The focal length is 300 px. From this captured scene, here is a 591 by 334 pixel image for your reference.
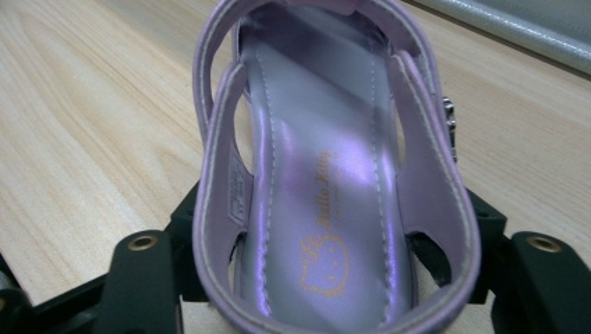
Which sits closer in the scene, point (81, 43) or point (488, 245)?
point (488, 245)

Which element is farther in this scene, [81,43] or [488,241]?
[81,43]

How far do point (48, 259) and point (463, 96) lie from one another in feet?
0.591

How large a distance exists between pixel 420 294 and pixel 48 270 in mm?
124

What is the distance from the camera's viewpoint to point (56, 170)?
12.7cm

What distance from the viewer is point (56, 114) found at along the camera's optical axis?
142 millimetres

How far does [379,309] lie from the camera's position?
80 millimetres

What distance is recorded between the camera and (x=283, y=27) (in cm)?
11.4

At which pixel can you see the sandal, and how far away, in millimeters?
(321,139), 97 millimeters

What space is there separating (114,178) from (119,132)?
2.4 cm

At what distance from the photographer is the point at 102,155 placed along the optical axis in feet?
0.425

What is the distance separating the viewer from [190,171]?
0.124m

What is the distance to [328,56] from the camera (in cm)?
11.0

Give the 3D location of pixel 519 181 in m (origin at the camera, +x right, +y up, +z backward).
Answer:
(0.086, -0.006, -0.115)

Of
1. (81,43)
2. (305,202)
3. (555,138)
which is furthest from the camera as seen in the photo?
(81,43)

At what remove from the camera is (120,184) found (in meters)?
0.122

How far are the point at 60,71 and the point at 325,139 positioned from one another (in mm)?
150

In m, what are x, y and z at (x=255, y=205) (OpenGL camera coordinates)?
(-0.012, -0.012, -0.091)
